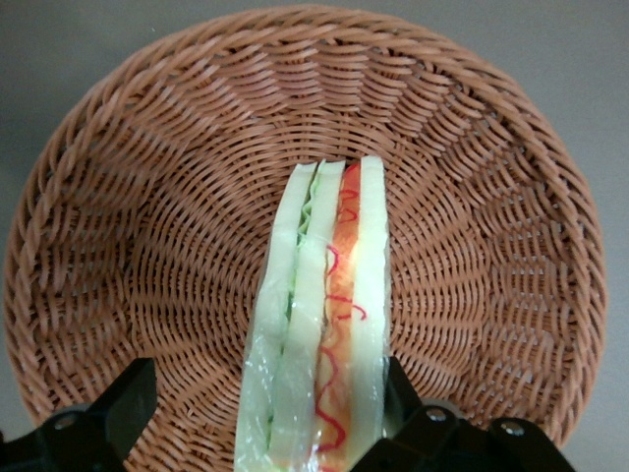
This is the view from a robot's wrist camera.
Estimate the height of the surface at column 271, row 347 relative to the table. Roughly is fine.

3 inches

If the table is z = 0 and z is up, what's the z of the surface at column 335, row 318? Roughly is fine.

3 inches

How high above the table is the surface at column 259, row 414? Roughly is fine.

4 inches

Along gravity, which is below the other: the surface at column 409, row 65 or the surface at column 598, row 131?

The surface at column 598, row 131

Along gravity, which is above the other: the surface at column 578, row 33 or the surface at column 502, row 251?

The surface at column 502, row 251

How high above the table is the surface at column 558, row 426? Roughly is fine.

2 inches

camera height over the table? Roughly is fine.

9 inches

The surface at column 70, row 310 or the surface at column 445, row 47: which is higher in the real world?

The surface at column 445, row 47

